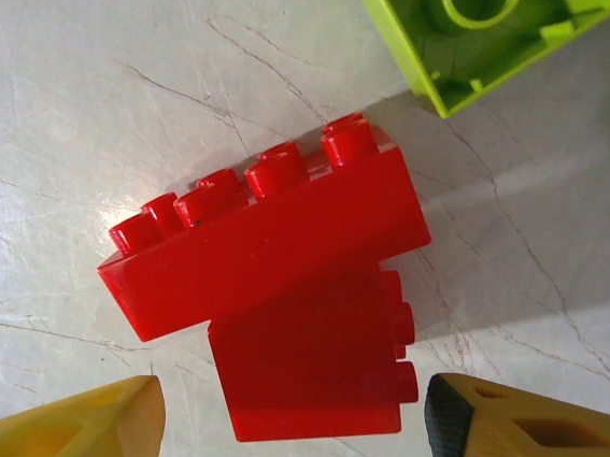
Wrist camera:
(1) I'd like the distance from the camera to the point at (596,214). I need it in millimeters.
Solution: Approx. 107 mm.
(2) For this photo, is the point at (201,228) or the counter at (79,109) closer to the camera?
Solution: The point at (201,228).
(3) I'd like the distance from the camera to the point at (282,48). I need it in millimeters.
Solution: Approx. 96 mm.
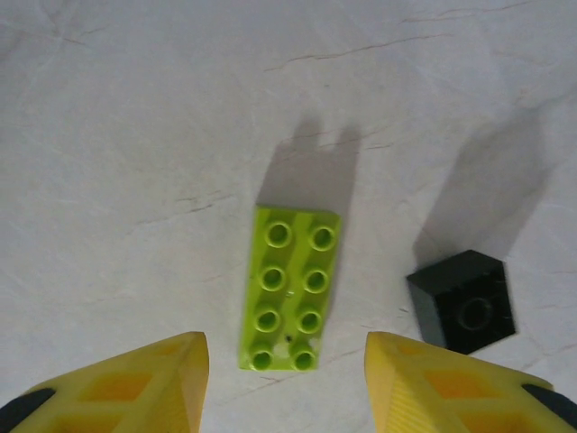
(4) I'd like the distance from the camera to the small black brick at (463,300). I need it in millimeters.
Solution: Approx. 132 mm.
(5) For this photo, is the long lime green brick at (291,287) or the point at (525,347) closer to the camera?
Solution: The long lime green brick at (291,287).
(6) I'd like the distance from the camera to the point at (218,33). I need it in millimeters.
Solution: Approx. 119 mm.
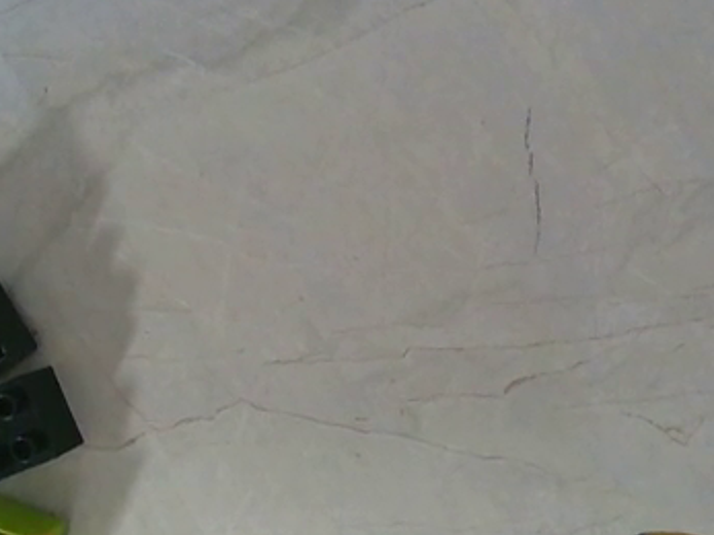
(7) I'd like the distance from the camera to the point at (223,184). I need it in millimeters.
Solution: Approx. 279 mm.
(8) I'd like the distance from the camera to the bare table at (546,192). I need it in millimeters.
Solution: Approx. 260 mm.
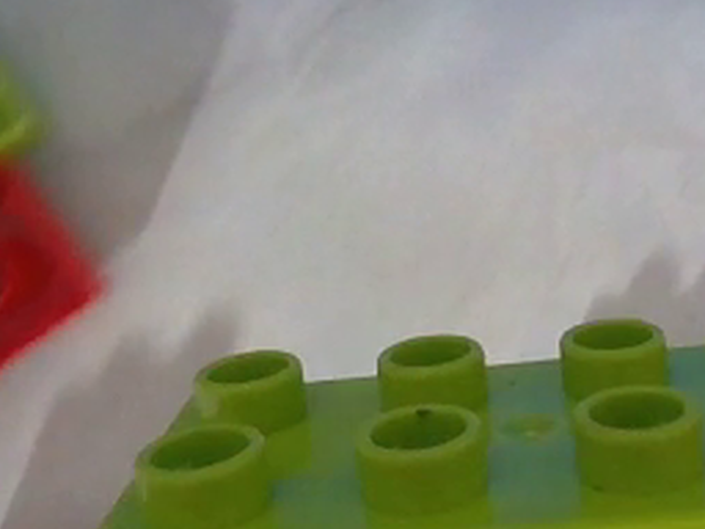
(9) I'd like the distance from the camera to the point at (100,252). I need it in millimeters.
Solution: Approx. 234 mm.
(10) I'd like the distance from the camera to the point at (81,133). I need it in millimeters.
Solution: Approx. 232 mm.
